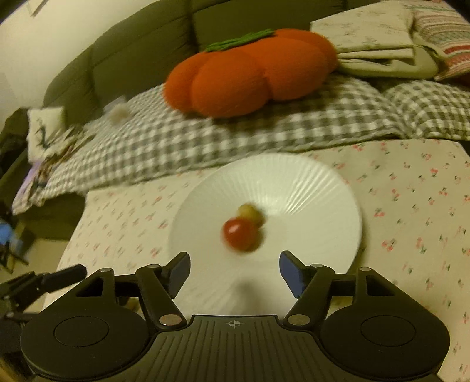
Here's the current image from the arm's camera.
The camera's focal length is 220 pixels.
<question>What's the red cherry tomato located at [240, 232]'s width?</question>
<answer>1.5 in</answer>
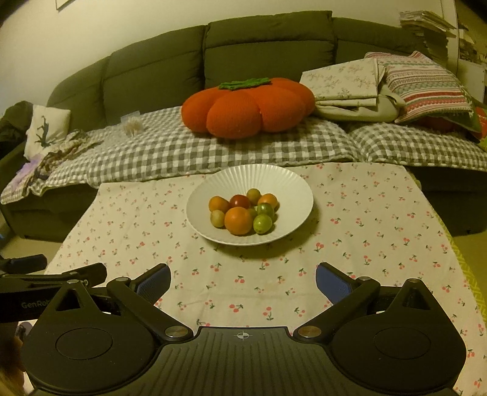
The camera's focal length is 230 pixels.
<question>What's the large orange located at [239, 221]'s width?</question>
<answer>1.6 in</answer>
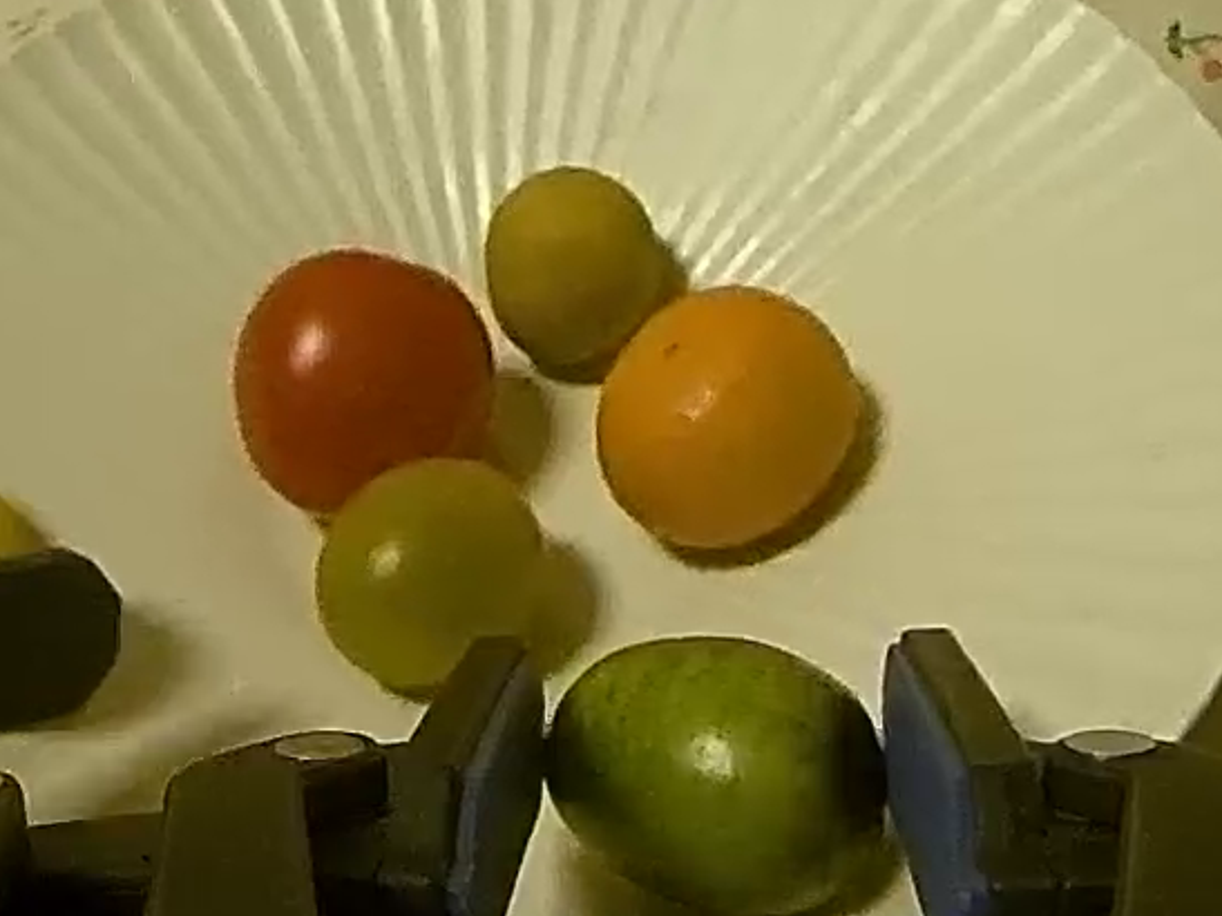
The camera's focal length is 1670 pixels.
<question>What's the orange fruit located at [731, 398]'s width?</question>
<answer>1.4 in</answer>
